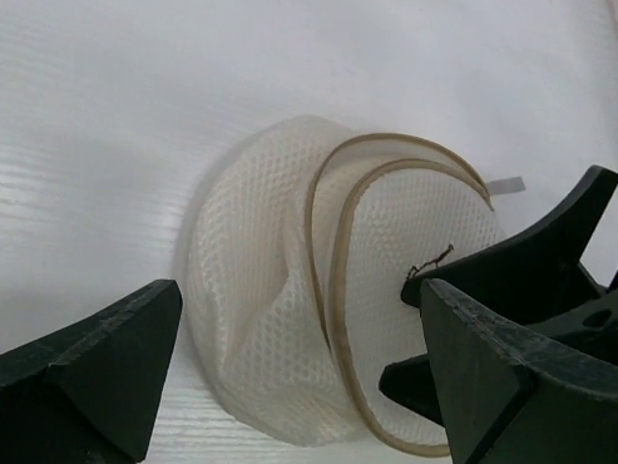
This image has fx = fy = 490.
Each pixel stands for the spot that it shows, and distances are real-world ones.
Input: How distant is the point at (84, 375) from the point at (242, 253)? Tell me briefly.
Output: ~15.2 cm
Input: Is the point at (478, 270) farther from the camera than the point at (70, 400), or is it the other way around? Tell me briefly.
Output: Probably the point at (478, 270).
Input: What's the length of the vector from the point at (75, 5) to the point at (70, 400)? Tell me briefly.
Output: Straight line: 18.3 cm.
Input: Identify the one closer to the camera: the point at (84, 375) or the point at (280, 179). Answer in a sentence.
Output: It's the point at (84, 375).
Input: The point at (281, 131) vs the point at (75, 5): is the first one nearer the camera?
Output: No
